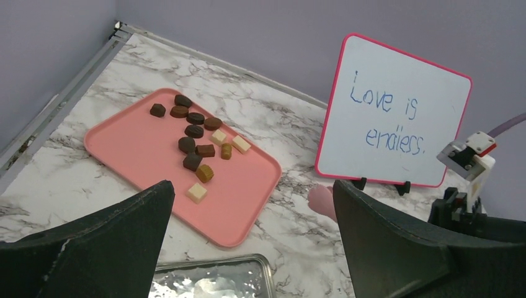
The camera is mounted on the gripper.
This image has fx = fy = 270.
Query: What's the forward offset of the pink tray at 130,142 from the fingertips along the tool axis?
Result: 0.228 m
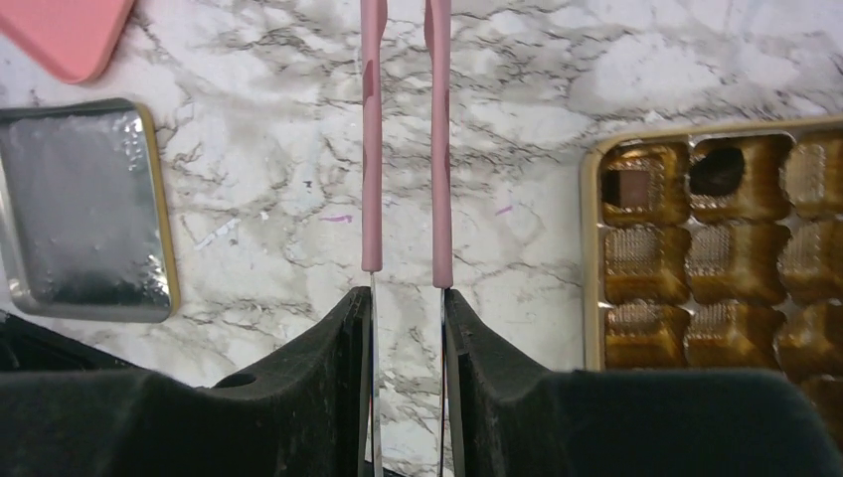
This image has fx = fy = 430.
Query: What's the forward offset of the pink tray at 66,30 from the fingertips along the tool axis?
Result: 0.269 m
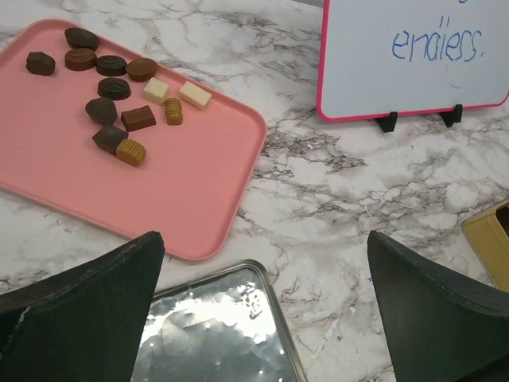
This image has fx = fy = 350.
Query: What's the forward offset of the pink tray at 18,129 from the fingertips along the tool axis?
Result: 0.205 m
